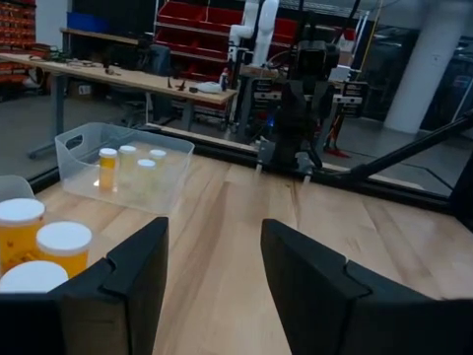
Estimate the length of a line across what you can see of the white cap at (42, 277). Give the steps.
Real size ≈ 4.5 cm
Edge pixels: (3, 277), (67, 277)
Size in pixels = 67 - 3 = 64 px
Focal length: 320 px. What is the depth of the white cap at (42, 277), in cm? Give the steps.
Depth = focal length × real size / size in pixels = 320 × 4.5 / 64 = 22.5 cm
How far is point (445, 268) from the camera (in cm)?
46.9
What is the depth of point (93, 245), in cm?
39.1
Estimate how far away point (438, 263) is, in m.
0.477
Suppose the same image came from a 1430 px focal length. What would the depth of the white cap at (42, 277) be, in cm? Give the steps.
Depth = focal length × real size / size in pixels = 1430 × 4.5 / 64 = 100.5 cm
